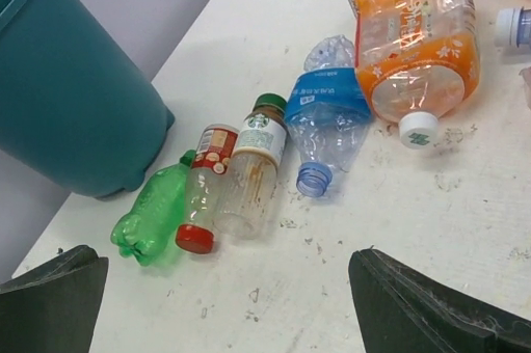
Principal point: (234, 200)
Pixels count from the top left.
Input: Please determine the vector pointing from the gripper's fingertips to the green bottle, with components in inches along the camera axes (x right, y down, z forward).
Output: (-3.9, 0.9, 13.6)
